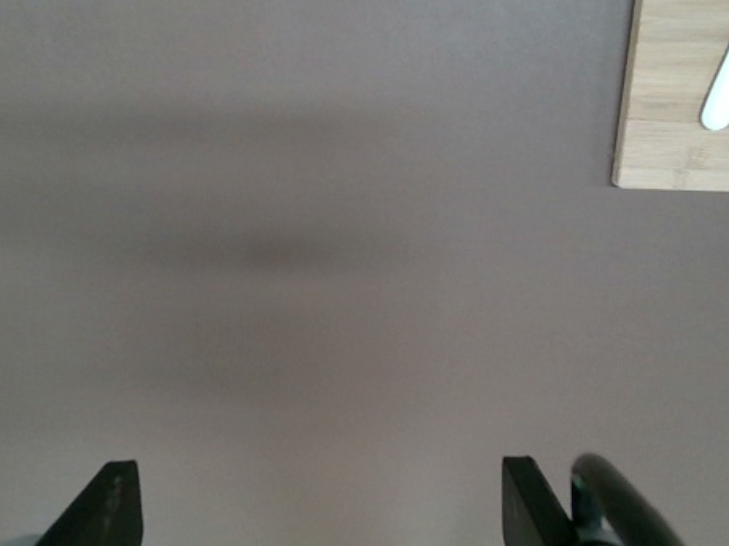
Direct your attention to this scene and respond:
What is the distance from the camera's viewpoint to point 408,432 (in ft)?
1.939

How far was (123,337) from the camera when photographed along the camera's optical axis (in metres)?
0.571

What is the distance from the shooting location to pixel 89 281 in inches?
21.83

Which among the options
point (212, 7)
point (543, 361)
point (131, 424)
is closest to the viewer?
point (212, 7)

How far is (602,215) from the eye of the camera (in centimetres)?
51.3

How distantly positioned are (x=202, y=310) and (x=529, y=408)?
1.031ft

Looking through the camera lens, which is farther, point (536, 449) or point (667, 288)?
point (536, 449)

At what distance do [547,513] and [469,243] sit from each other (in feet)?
1.359

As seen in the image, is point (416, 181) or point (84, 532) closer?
point (84, 532)

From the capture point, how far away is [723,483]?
0.593 meters

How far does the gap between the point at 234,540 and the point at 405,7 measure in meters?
0.540

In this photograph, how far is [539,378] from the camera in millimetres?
566

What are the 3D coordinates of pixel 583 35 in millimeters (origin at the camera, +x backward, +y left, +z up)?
(-466, -170, 184)

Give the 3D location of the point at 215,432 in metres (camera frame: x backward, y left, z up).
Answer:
(-0.601, 0.145, -0.154)

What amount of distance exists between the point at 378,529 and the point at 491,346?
229mm

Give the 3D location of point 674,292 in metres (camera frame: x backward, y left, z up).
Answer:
(-0.532, -0.268, -0.017)

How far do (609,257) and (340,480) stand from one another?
12.97 inches

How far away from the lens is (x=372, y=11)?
468 millimetres

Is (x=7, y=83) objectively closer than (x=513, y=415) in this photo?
Yes

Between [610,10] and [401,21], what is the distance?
0.526ft

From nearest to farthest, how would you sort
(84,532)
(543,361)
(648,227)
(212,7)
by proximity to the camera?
1. (84,532)
2. (212,7)
3. (648,227)
4. (543,361)

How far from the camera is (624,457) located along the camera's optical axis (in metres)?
0.589

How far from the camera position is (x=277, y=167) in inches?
20.16
